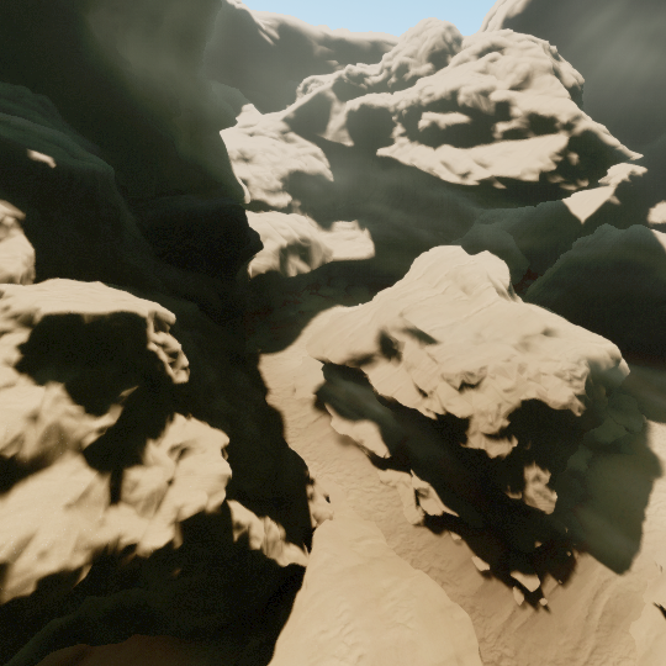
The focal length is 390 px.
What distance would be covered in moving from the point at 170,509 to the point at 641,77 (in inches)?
3538

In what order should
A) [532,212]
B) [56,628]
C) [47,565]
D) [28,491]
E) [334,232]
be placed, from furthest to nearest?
[532,212] > [334,232] > [56,628] > [28,491] > [47,565]

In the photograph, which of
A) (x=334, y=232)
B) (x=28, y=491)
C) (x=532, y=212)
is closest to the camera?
(x=28, y=491)

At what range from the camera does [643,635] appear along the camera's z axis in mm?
15084

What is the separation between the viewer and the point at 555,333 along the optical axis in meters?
22.6

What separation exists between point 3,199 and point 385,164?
130 feet

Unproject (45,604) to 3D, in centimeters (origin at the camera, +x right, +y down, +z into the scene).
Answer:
(-493, 466, 645)

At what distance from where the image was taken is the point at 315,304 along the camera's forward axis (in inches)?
1445

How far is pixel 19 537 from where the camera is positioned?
6544 millimetres

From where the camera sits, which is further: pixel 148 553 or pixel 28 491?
pixel 148 553

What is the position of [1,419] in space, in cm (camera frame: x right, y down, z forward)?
(-645, 169, 741)

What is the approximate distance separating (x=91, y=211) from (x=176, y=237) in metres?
6.68

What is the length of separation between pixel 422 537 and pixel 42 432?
1527 centimetres

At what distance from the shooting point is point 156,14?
81.4 ft

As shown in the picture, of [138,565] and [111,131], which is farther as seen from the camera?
[111,131]

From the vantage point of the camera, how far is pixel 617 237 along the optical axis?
38.7 metres

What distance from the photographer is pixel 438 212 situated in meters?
42.6

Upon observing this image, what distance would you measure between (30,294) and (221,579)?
9033 mm

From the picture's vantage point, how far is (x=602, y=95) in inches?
2722

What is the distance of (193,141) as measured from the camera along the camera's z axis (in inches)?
1061

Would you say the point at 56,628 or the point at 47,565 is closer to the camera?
the point at 47,565

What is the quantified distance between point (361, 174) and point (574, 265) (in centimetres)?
2533

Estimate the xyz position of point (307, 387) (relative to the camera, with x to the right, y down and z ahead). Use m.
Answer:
(-1.61, 3.46, 24.65)
